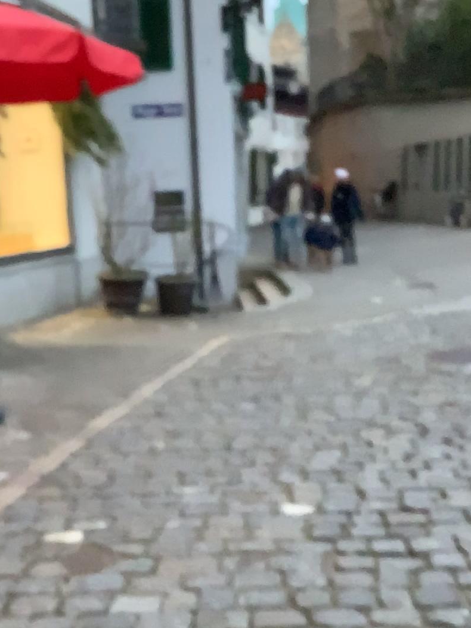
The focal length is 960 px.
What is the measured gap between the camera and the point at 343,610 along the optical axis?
2.81 meters

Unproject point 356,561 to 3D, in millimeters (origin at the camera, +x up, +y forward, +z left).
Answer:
(-811, 3158, -396)

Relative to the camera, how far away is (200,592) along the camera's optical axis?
2977mm

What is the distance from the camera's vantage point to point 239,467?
4211mm

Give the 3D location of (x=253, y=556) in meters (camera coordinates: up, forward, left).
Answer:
(-0.82, 3.24, -0.06)

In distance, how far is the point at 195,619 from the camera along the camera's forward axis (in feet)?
9.18

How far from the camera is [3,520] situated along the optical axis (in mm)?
3657

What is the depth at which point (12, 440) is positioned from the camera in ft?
15.4

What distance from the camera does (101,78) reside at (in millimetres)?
4531

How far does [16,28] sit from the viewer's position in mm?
4352

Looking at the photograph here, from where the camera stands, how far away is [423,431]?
466 cm
